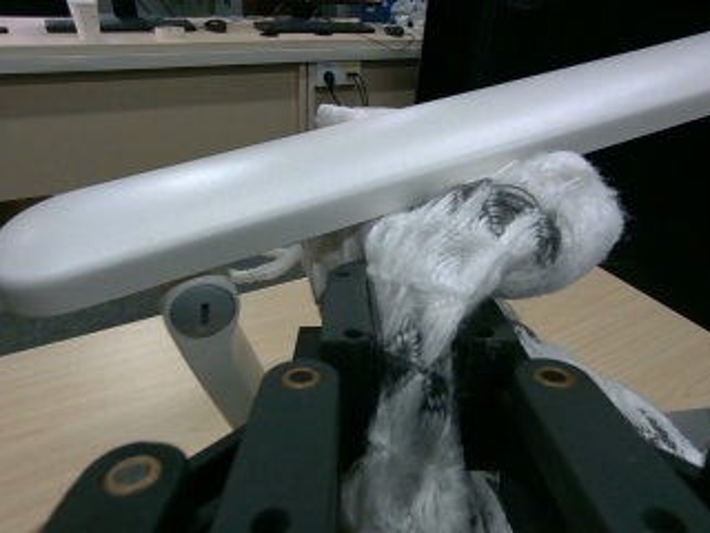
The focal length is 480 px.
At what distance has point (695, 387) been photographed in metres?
0.48

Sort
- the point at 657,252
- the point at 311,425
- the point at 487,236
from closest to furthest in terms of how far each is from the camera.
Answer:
the point at 311,425 < the point at 487,236 < the point at 657,252

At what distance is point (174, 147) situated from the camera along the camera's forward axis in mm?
1573

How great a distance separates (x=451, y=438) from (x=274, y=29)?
185.5cm

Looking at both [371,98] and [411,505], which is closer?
[411,505]

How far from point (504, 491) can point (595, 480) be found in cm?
3.1

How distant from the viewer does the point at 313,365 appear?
7.3 centimetres

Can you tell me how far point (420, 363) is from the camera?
0.08 meters

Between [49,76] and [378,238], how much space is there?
1562 millimetres

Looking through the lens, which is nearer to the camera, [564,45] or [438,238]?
[438,238]

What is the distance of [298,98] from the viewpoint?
1.69m

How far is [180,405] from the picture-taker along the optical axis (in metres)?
0.43

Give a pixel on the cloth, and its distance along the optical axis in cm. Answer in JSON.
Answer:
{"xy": [469, 254], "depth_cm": 8.3}

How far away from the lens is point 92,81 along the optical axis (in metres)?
1.36

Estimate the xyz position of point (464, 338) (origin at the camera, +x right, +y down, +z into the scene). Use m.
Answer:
(0.018, 0.012, 0.081)

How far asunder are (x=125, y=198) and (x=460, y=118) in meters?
0.06

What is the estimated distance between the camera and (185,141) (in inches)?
62.26

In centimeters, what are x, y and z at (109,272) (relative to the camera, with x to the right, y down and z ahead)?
(-4.5, 0.1, 8.9)
